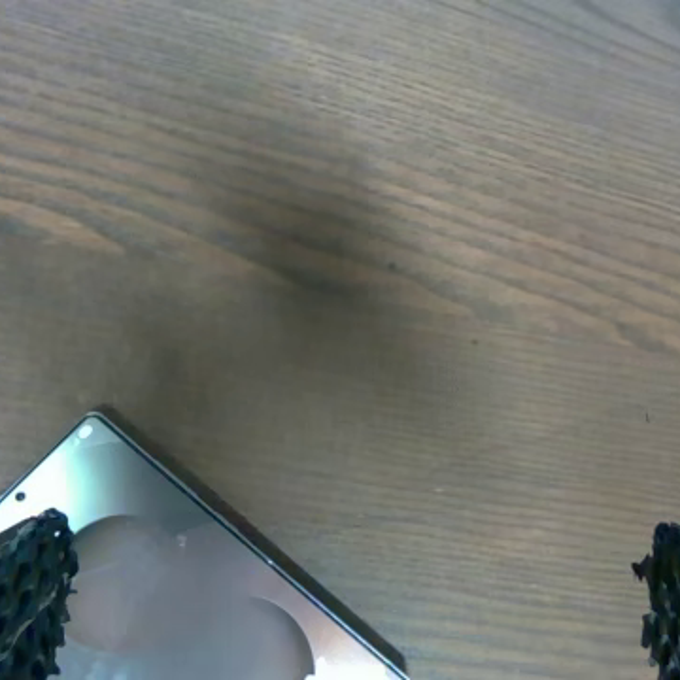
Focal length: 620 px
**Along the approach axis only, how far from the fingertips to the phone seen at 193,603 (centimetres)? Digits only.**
9.0

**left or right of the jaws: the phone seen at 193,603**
left

